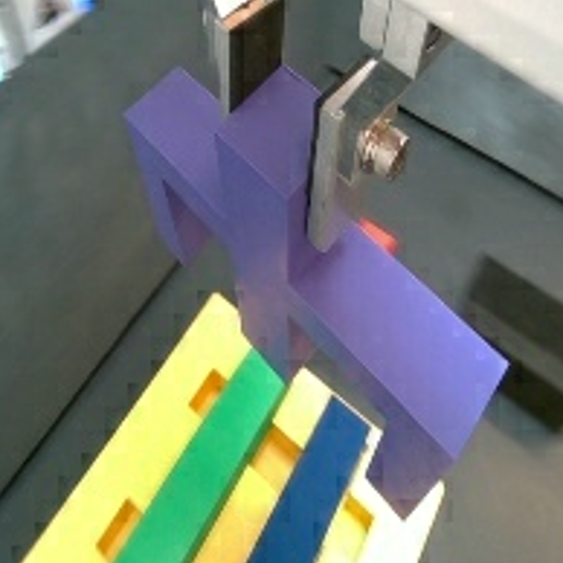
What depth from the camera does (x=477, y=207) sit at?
1.849 ft

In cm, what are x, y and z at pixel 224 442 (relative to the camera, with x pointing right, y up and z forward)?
(-4.2, -9.0, 33.9)

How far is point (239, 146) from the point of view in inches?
5.61

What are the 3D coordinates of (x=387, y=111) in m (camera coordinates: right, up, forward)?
(0.027, 0.033, 0.117)

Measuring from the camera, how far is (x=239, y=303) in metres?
0.214

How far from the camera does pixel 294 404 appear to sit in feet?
1.258

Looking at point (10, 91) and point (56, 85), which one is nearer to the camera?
point (10, 91)

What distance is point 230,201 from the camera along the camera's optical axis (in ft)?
0.537

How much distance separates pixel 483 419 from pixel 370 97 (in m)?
0.390

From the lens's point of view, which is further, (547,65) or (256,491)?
(256,491)

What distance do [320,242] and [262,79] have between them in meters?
0.047

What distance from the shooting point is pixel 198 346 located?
40.2cm

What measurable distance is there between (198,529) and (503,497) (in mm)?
272

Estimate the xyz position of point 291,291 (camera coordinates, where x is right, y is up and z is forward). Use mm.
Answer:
(4, -3, 165)

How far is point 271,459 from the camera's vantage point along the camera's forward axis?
386 mm

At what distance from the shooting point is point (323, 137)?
12.3 centimetres

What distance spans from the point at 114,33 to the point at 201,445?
0.325m

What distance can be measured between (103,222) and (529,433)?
438mm

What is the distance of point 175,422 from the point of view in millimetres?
372

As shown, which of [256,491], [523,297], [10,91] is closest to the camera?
[256,491]

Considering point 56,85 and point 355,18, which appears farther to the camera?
point 355,18

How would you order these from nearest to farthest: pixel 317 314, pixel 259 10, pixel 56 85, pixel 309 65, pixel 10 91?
pixel 259 10, pixel 317 314, pixel 10 91, pixel 56 85, pixel 309 65
